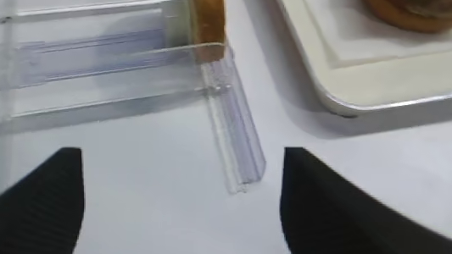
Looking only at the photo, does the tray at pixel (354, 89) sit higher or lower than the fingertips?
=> higher
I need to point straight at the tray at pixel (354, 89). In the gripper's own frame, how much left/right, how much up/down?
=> 12.9 cm to the right; 4.9 cm down
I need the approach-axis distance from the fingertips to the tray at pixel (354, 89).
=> 18.2 cm
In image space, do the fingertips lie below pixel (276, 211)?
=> no
